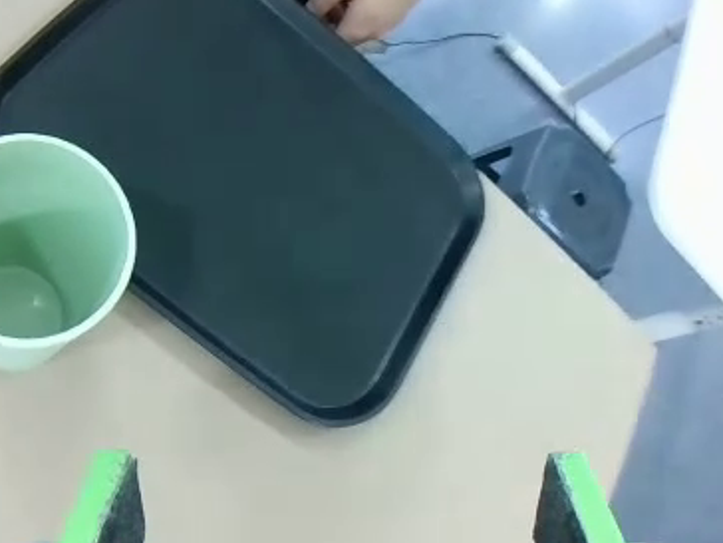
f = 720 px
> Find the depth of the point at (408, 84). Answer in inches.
The estimated depth of the point at (408, 84) from the camera is 68.7 inches.
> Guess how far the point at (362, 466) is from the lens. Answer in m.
The point at (362, 466) has a depth from the camera of 0.487 metres.
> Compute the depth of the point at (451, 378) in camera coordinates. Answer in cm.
In this image, the depth of the point at (451, 378) is roughly 54.5 centimetres.
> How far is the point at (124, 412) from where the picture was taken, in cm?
From the lens, the point at (124, 412) is about 41.6 centimetres away.
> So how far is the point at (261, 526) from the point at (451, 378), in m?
The point at (451, 378) lies at a distance from the point at (261, 526) of about 0.189 metres.
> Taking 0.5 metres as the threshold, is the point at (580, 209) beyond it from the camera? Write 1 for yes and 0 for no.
1
